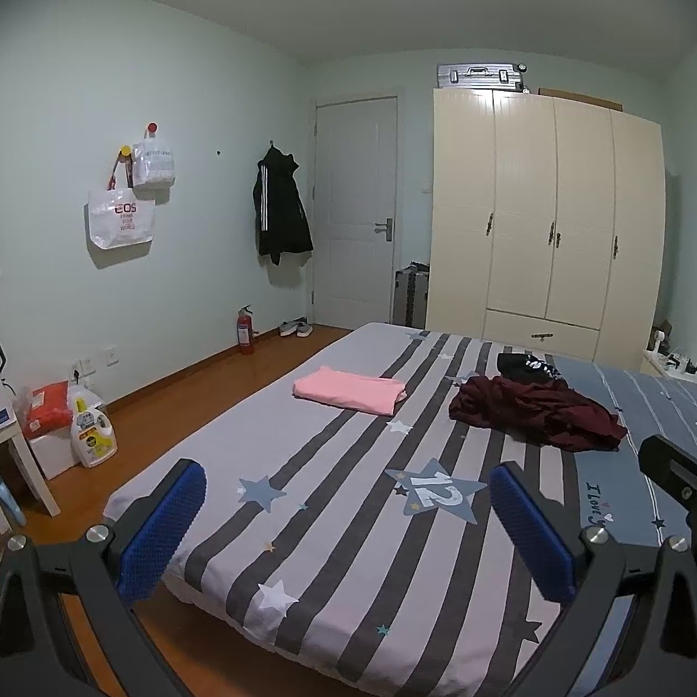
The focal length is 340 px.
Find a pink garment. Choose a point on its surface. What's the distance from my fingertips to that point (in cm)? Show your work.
Where the fingertips would meet: pixel (349, 451), depth ~ 13.1 cm
Pink garment: pixel (329, 386), depth ~ 100.8 cm
Ahead = object depth - fingertip depth = 100.8 - 13.1 = 87.7 cm
Right of the fingertips ~ -6.3 cm
Down from the fingertips ~ 3.4 cm
Straight-line distance = sqrt(ahead**2 + right**2 + down**2) = sqrt(87.7**2 + (-6.3)**2 + 3.4**2) = 88.0 cm
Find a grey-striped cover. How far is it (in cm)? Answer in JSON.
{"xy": [423, 610], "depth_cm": 39.0}
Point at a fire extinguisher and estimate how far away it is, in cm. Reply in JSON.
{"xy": [246, 331], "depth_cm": 247.5}
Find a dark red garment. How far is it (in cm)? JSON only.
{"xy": [549, 414], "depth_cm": 75.4}
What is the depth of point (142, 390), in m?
1.800
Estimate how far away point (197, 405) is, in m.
1.784
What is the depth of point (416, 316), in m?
2.362
